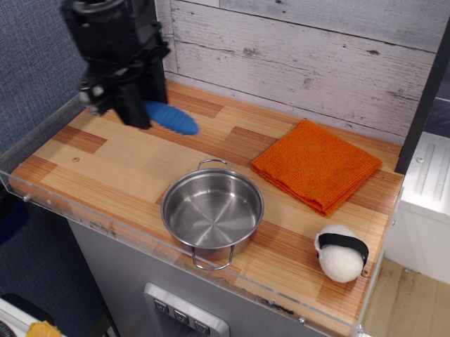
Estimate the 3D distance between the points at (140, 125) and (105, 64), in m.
0.059
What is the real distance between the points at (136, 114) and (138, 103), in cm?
0.9
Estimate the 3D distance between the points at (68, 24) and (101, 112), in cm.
7.3
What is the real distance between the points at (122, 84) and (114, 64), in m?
0.016
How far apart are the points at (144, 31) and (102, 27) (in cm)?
5.9
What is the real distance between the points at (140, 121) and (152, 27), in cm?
8.4
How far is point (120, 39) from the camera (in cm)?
32.8
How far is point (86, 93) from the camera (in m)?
0.325
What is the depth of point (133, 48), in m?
0.342
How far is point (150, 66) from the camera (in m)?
0.360
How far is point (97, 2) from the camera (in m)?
0.307
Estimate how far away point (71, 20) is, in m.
0.329
